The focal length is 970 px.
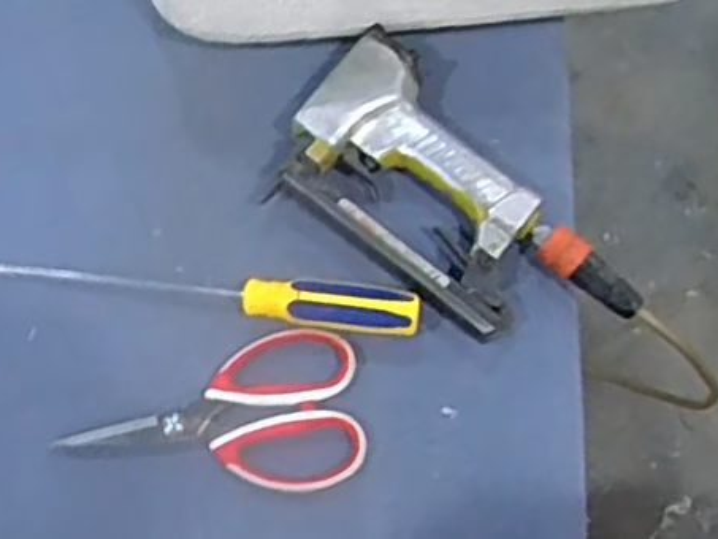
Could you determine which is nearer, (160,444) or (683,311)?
(160,444)

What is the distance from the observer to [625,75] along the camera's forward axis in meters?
1.416

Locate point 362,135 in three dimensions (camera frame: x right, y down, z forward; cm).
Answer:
(0.2, -8.9, 64.2)

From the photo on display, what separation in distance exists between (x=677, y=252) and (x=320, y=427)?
95.6 centimetres

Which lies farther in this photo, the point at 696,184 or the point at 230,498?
the point at 696,184

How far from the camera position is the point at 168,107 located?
26.81 inches

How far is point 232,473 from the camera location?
0.599 metres

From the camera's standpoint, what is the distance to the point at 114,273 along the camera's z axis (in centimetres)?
65.0

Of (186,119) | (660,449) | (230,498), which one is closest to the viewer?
(230,498)

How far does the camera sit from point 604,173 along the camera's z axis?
1.419 metres

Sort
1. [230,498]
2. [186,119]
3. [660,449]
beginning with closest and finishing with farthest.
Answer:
1. [230,498]
2. [186,119]
3. [660,449]

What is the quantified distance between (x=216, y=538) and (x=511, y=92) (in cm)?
35.9

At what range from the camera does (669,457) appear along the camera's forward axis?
132.0 centimetres

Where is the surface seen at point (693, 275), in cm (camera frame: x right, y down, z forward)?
(48.8, 0.8, 140.4)

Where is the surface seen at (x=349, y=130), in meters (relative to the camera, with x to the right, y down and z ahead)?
(-0.006, -0.091, 0.637)

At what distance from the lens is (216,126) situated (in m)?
0.672

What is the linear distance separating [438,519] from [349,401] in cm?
9.1

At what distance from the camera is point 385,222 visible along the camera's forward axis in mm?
652

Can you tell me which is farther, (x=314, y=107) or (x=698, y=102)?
(x=698, y=102)

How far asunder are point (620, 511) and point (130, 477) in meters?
0.889

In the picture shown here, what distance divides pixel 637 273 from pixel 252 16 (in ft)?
3.042

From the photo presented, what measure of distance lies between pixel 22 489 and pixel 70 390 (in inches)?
2.60

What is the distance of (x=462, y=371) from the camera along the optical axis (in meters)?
0.630
